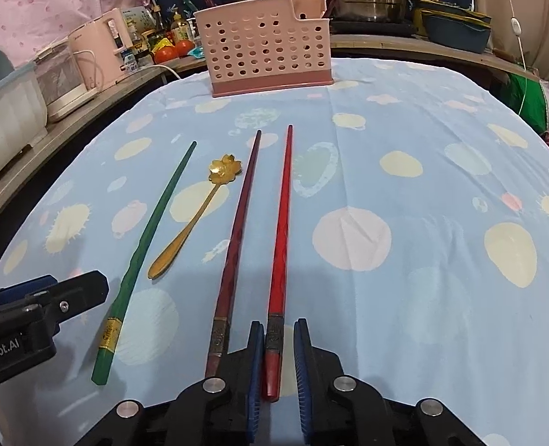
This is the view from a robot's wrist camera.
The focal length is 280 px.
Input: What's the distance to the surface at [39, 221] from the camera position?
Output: 251 millimeters
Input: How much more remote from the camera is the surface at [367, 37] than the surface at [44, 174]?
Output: 300 millimeters
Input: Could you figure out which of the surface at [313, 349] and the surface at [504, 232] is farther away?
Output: the surface at [504, 232]
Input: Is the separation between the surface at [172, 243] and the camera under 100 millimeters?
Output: no
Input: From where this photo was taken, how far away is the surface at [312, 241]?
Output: 159 millimeters
